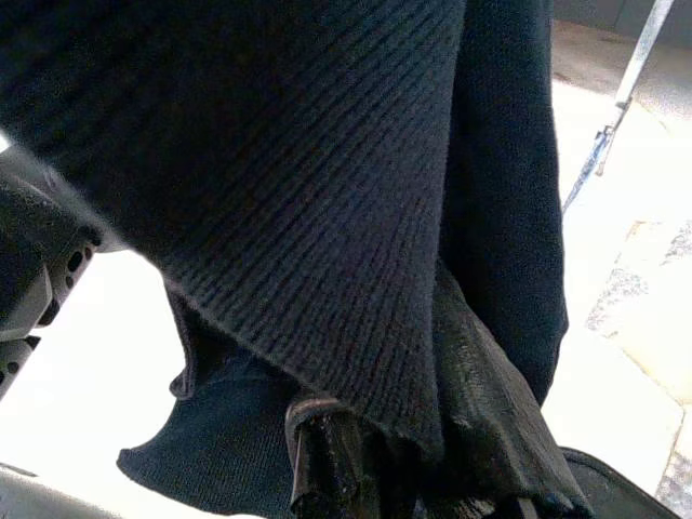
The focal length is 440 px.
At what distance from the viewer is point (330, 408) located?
6.2 cm

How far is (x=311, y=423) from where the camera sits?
6.2 centimetres

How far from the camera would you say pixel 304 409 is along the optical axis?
0.063 m

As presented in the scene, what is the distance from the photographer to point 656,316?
81.7cm

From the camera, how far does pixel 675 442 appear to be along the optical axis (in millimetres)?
696

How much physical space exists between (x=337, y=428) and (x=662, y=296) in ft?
3.227

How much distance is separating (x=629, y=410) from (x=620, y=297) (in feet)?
0.712

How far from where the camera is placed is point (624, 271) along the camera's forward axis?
873mm

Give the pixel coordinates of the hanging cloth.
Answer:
(325, 217)

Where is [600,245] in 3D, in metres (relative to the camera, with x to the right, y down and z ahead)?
(0.527, -0.017, 0.910)

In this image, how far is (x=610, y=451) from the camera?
701 mm

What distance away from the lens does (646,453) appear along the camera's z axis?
27.27 inches

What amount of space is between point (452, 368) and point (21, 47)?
0.305ft

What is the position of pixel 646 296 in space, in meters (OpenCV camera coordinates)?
(0.574, 0.082, 0.840)

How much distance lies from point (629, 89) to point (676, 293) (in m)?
0.400
